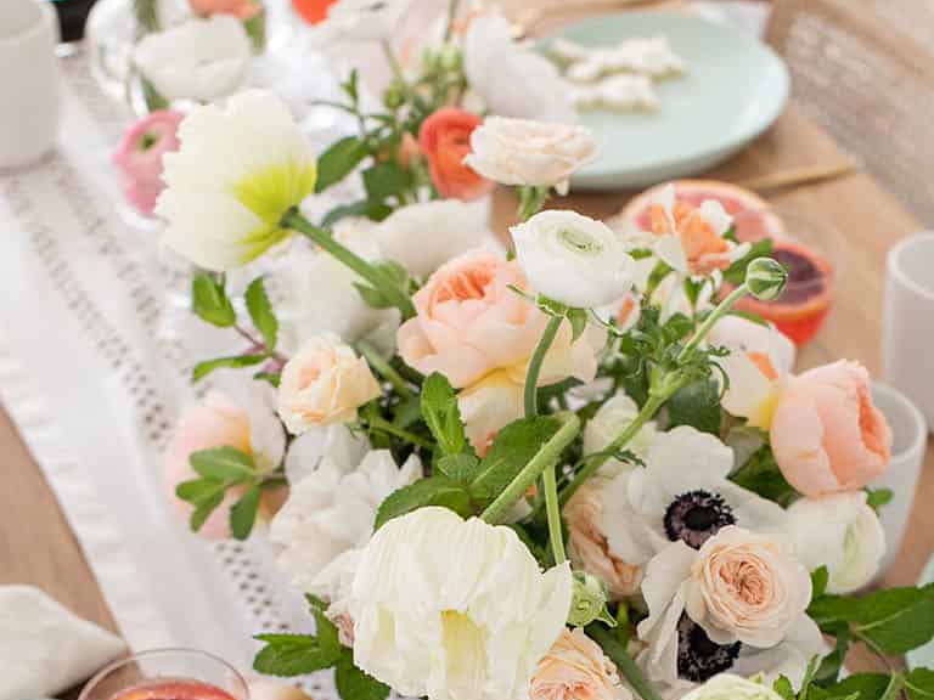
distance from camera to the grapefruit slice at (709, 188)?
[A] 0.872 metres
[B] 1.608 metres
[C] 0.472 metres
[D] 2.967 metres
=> B
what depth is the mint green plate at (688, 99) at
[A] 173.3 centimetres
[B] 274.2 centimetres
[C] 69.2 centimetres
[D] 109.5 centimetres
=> A
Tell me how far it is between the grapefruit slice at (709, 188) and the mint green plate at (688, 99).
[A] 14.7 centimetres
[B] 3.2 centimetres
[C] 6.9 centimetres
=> A
